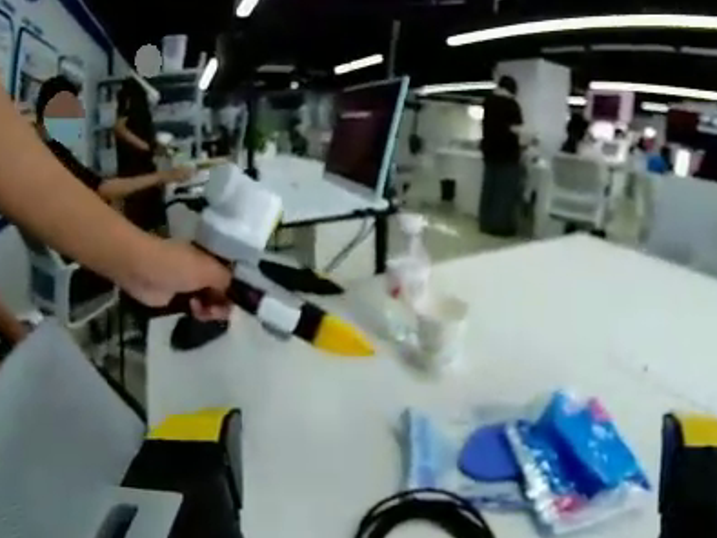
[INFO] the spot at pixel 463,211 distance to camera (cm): 448.5
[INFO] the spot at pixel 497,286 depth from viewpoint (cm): 72.1
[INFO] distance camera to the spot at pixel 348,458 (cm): 34.4
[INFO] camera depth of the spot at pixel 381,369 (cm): 48.3
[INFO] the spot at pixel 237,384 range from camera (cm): 45.4
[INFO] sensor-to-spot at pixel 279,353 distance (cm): 52.2
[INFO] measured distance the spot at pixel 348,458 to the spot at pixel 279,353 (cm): 21.3
